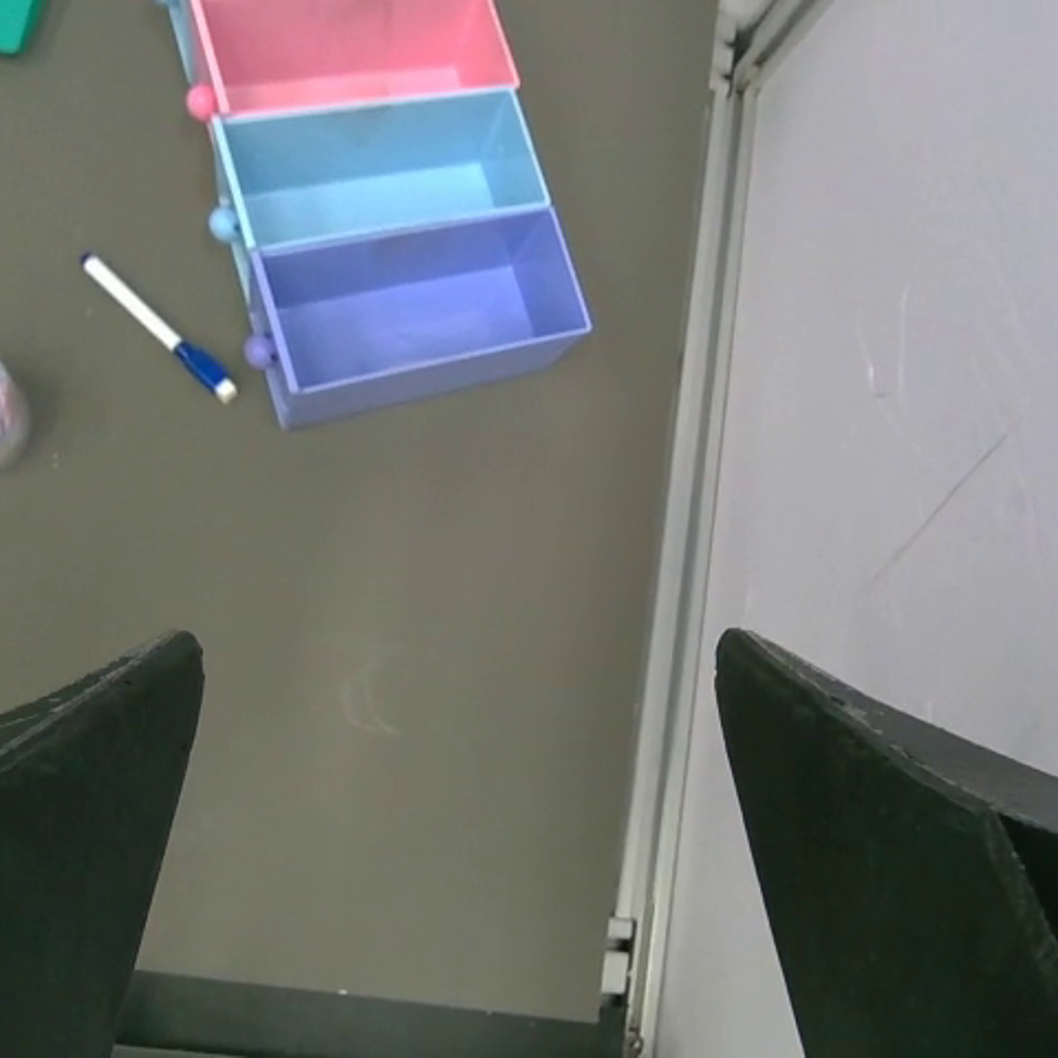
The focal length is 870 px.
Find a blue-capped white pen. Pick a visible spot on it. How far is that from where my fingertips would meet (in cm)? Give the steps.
Where the fingertips would meet: pixel (456, 653), depth ≈ 14.9 cm
Blue-capped white pen: pixel (206, 369), depth ≈ 47.2 cm
Forward = object depth - fingertip depth = 47.2 - 14.9 = 32.3 cm
Right of the fingertips ≈ -14.5 cm
Down from the fingertips ≈ -11.2 cm
Straight-line distance = sqrt(forward^2 + right^2 + down^2) = sqrt(32.3^2 + (-14.5)^2 + (-11.2)^2) = 37.1 cm
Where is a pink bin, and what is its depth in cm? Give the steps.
Position in the image: (270, 54)
Edges: (198, 59), (511, 53)
Span in pixels = sqrt((511 - 198)^2 + (59 - 53)^2) = 313 px
Actual span ≈ 17.4 cm
Distance = focal length * actual span / span in pixels = 870 * 17.4 / 313 = 48.4 cm
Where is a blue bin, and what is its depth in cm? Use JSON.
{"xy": [378, 320], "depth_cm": 51.0}
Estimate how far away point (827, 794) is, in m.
0.10
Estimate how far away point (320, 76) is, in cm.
52.8
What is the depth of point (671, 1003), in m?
0.51
